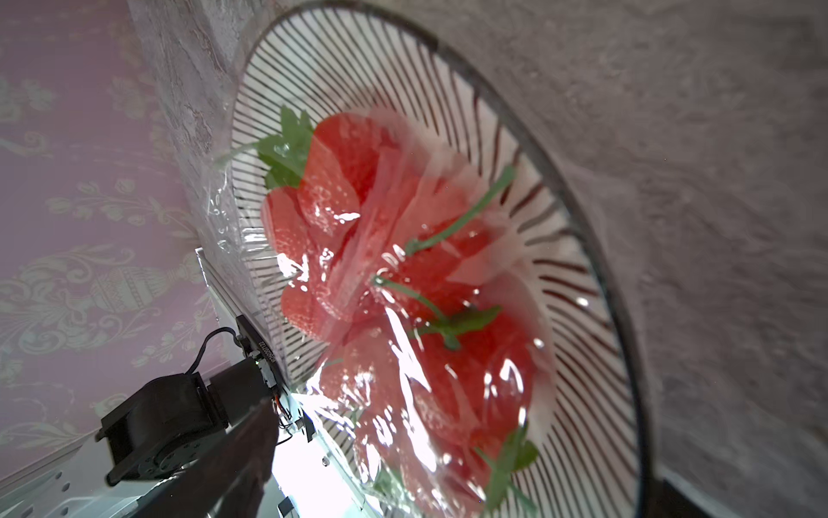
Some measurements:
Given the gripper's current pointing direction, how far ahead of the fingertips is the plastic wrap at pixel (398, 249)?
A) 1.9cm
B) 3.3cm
A) 1.9cm

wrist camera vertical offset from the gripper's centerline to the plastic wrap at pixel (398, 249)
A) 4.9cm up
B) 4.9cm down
A) 4.9cm up

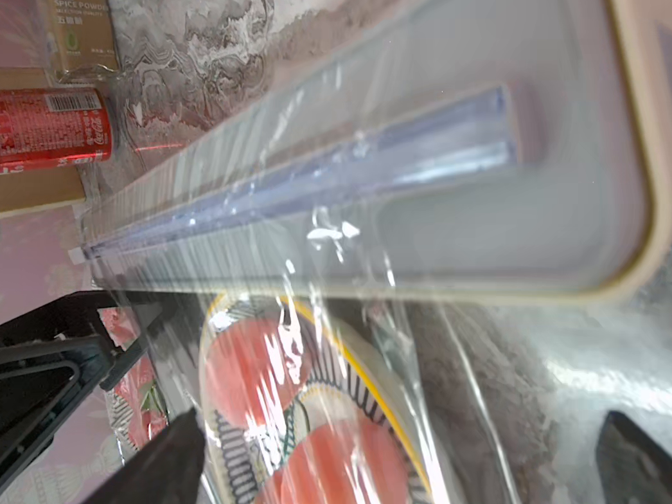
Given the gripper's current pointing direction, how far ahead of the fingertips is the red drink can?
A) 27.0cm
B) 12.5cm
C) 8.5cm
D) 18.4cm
A) 27.0cm

